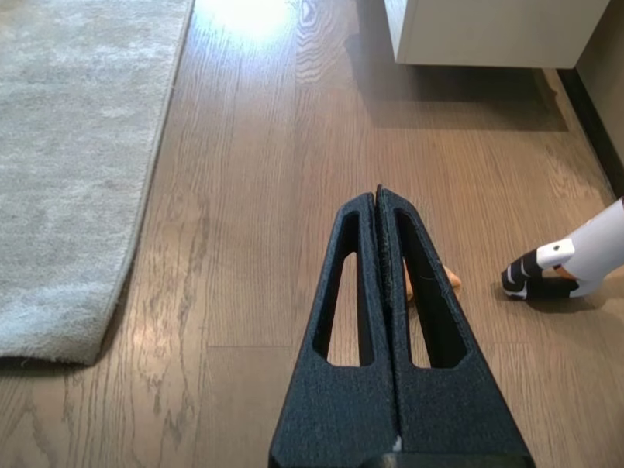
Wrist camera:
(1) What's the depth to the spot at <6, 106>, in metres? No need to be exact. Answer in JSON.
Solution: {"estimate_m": 1.03}
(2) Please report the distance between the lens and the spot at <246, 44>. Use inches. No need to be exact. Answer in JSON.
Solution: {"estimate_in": 47}
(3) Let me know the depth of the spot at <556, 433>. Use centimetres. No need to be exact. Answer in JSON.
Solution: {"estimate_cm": 70}
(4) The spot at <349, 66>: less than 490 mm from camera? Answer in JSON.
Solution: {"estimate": false}
